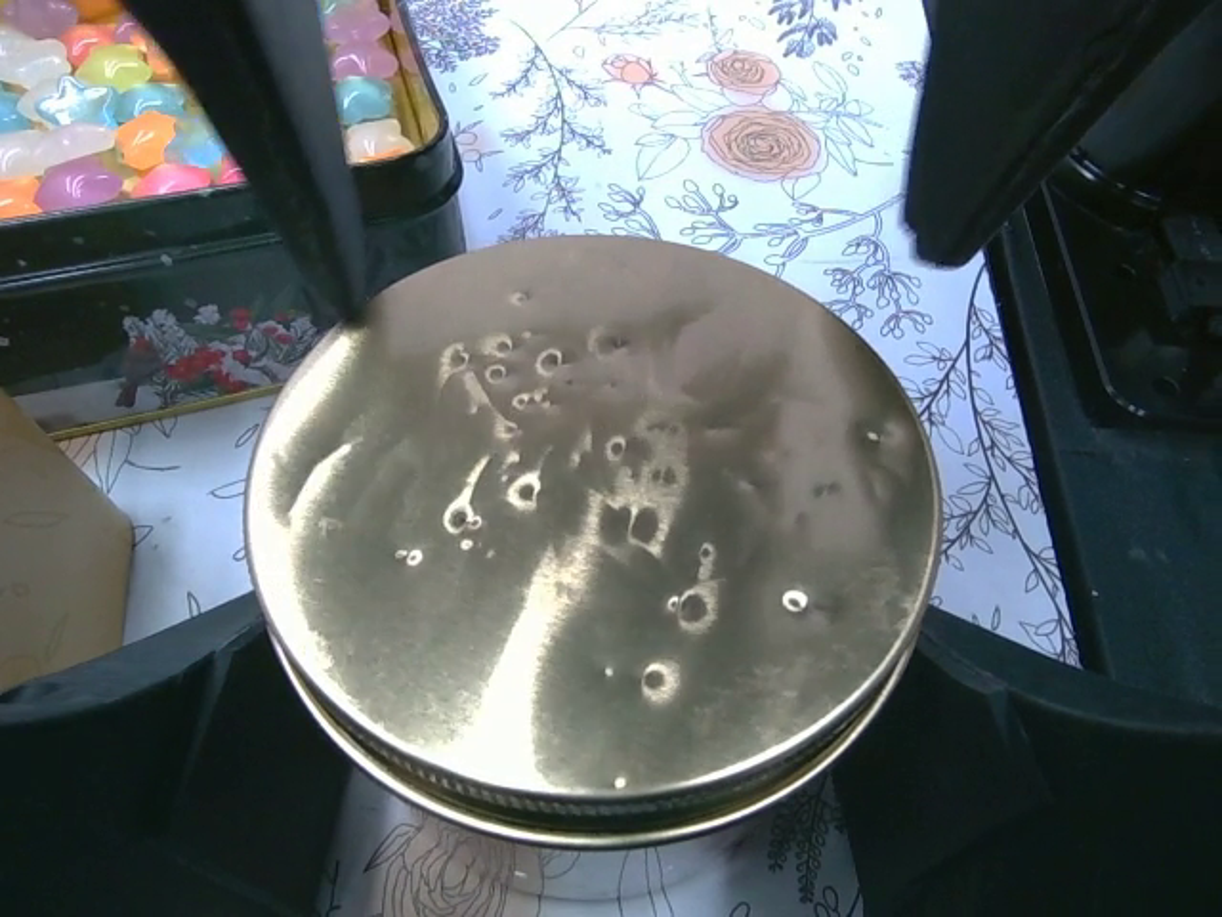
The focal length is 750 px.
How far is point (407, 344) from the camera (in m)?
0.10
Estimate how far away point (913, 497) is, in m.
0.09
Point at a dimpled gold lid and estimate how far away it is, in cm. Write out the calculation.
Position in the image: (596, 524)
Endpoints: (249, 528), (938, 528)
Size in pixels = 938 - 249 = 689 px
Actual size ≈ 7.7 cm
Depth = focal length · actual size / size in pixels = 750 · 7.7 / 689 = 8.4 cm
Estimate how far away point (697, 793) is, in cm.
6.8
